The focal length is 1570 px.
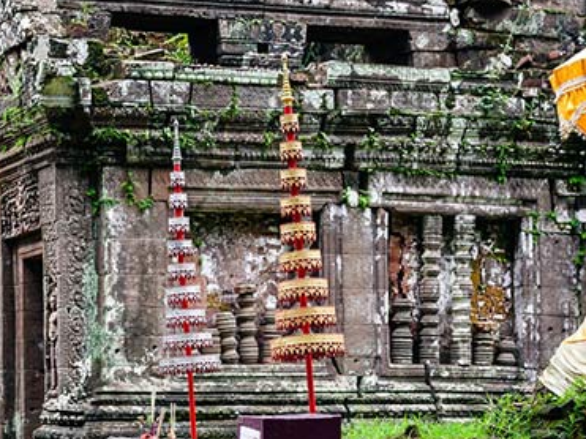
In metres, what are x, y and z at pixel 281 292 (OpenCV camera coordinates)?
(-0.07, 0.48, 10.23)

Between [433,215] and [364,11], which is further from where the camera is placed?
[364,11]

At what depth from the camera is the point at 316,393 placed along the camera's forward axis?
12689mm

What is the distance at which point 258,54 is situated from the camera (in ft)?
51.6

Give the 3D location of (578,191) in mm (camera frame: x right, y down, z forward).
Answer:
(2485, -238, 14004)

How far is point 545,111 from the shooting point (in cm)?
1396

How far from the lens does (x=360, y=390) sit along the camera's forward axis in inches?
506

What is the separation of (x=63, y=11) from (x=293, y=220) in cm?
585

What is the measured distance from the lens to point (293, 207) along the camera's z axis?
10010 mm

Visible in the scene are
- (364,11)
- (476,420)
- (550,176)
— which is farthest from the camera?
(364,11)

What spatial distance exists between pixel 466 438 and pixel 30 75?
4962 millimetres

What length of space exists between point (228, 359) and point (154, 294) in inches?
31.4

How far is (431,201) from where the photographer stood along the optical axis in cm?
1344

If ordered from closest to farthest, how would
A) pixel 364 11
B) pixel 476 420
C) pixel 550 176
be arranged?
pixel 476 420 < pixel 550 176 < pixel 364 11

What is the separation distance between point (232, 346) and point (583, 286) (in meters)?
3.28

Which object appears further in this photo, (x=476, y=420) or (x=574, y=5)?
(x=574, y=5)

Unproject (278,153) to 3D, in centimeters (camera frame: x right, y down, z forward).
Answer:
(-12, -54, 1296)

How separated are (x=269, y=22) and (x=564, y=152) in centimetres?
369

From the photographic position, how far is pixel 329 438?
816 cm

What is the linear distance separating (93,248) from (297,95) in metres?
2.12

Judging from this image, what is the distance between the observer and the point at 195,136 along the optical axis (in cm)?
1274

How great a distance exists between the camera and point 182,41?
13.6 m
